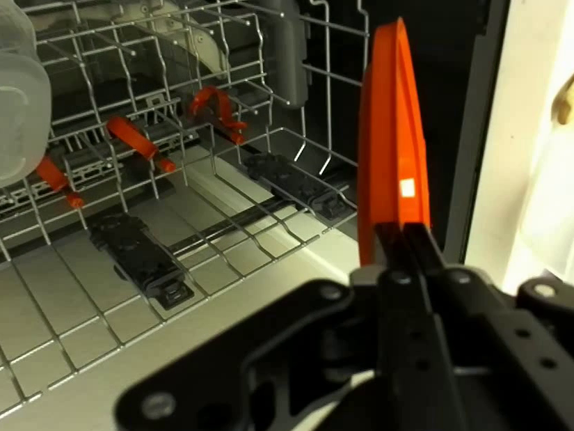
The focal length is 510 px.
Give the 3D distance separating the lid located at [391, 134] and the spot at pixel [144, 257]. Answer in cm. A rough figure will do.
around 41 cm
The lid located at [391, 134] — depth? Answer in cm. A rough figure will do.
around 18 cm
Find which of the spot at pixel [412, 212] and the spot at pixel [142, 345] lies farther from the camera.
the spot at pixel [142, 345]
What is the depth value of the spot at pixel [144, 257]? Answer in cm. A rough figure will do.
around 54 cm
Check which of the spot at pixel [123, 299] and the spot at pixel [507, 27] is farther from the camera.
the spot at pixel [123, 299]
i need the depth for the spot at pixel [337, 85]
Answer in cm. A rough figure will do.
around 59 cm
What depth would a depth sensor at the camera report for the spot at pixel [354, 136]? Answer in cm. A rough figure will do.
around 61 cm
